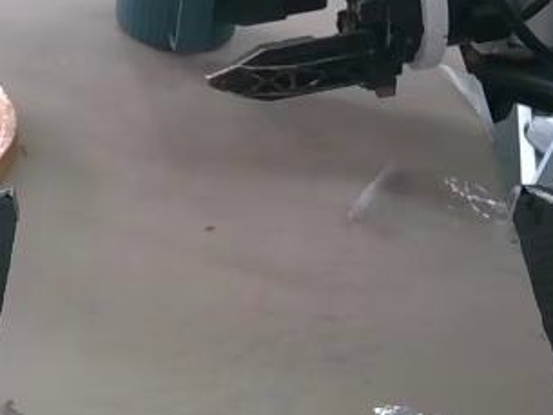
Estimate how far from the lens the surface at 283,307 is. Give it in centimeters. It's roughly 26.9 cm from the lens.
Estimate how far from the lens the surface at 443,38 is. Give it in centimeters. It's roughly 34.0 cm from the lens.
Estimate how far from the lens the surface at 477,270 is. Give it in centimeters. It's roughly 30.8 cm from the lens.
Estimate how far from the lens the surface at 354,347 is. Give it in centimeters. It's roughly 26.0 cm from the lens.
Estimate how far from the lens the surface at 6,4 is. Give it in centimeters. It's roughly 43.1 cm from the lens.
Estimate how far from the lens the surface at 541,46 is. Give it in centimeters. It's roughly 35.7 cm from the lens.
